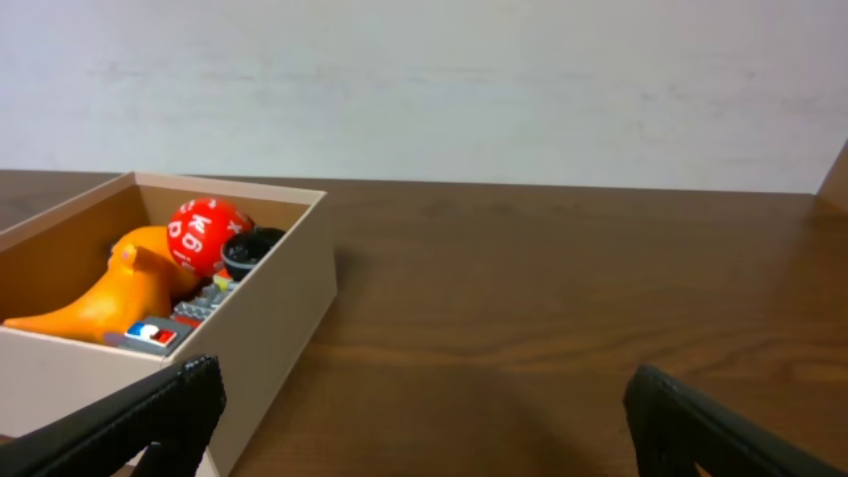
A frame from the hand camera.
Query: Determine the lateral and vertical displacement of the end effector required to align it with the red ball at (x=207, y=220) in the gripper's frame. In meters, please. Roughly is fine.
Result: Aligning the claw with the red ball at (x=207, y=220) in the tool frame takes 0.16 m left and 0.05 m down.
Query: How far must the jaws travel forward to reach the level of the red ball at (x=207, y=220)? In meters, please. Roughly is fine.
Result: For the fingertips to be even with the red ball at (x=207, y=220), the arm must advance 0.22 m.
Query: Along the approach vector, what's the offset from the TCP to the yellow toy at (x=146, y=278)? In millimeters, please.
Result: Moving straight along its axis, the tool tip reaches the level of the yellow toy at (x=146, y=278) after 183 mm.
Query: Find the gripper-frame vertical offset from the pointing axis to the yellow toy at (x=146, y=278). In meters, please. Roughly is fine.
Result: The up/down offset of the yellow toy at (x=146, y=278) from the tool axis, in the end effector's frame, is 0.08 m down.
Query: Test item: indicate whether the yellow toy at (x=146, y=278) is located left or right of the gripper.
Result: In this image, the yellow toy at (x=146, y=278) sits on the gripper's left.
